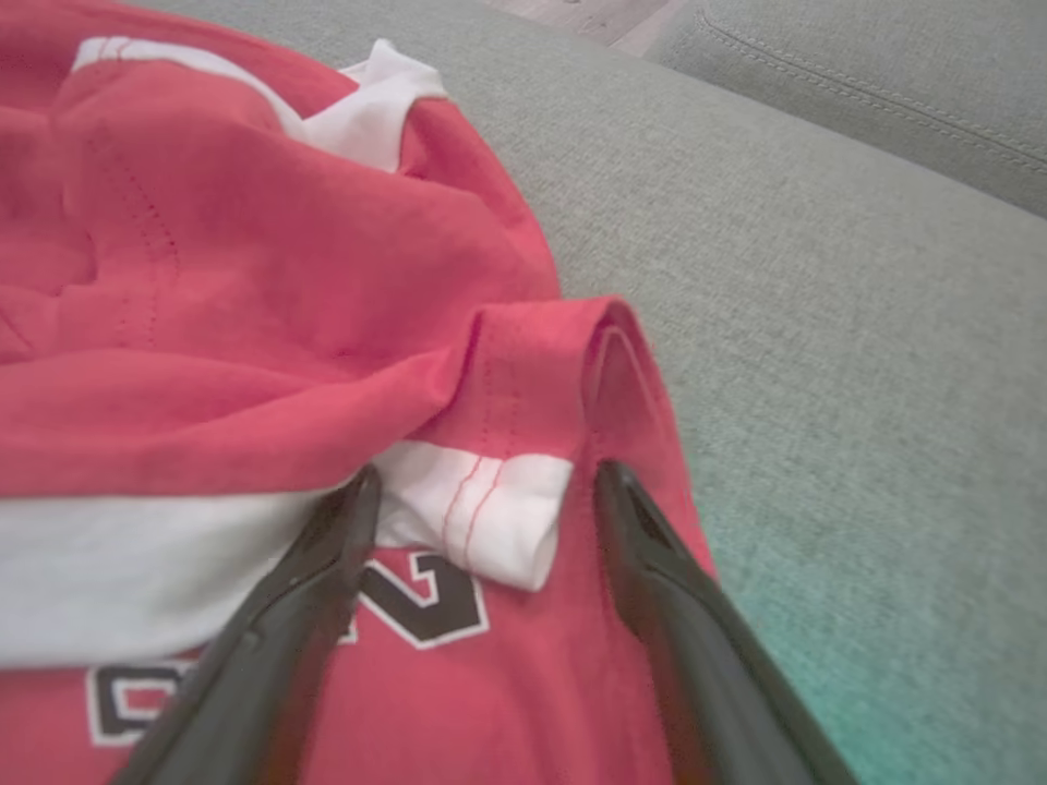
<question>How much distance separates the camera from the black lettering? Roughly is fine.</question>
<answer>9 cm</answer>
